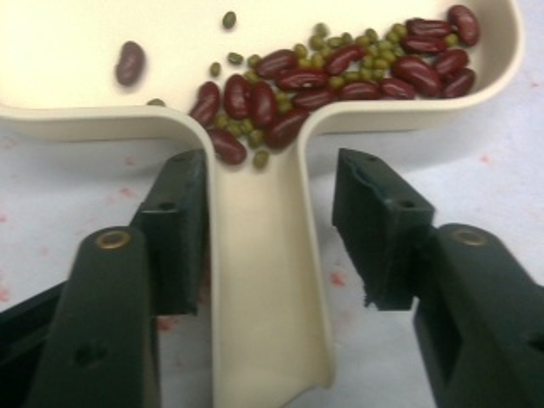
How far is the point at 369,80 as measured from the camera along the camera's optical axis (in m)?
0.132

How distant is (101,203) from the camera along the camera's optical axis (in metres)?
0.110

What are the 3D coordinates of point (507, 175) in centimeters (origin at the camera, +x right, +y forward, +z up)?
(8.0, 13.0, 1.0)

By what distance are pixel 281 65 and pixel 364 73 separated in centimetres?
3.0

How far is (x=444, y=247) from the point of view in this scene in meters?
0.070

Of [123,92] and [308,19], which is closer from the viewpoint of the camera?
[123,92]

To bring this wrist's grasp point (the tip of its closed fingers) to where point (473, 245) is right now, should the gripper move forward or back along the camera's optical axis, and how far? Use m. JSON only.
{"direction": "back", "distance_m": 0.037}

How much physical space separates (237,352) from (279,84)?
0.288 ft

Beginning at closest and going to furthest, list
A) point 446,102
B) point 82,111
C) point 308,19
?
1. point 82,111
2. point 446,102
3. point 308,19

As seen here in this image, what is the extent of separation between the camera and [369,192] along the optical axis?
0.084 metres

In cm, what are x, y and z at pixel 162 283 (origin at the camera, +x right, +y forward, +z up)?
(-2.3, 7.7, -1.7)

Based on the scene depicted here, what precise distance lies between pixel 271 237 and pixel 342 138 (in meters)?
0.041

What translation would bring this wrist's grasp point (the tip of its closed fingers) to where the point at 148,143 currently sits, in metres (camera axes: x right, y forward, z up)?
(-0.037, 0.003, 0.014)

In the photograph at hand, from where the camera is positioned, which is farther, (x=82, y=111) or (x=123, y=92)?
(x=123, y=92)

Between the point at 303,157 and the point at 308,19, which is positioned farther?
the point at 308,19

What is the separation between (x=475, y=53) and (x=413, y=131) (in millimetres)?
34

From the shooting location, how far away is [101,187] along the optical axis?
0.366ft

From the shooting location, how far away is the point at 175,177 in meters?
0.088

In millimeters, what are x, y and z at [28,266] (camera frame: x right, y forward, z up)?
(-71, 103, -18)

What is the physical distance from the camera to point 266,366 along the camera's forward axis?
0.315ft

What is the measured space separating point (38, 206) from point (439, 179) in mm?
129

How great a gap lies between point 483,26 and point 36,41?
0.151 m

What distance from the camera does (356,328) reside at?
11.0 centimetres

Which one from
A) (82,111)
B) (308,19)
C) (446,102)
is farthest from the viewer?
(308,19)

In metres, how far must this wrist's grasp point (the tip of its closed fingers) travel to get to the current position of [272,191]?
0.003

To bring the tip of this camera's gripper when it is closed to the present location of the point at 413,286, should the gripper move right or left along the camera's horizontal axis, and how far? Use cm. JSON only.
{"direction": "right", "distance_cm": 3.1}

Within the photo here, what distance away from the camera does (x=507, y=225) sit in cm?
12.5
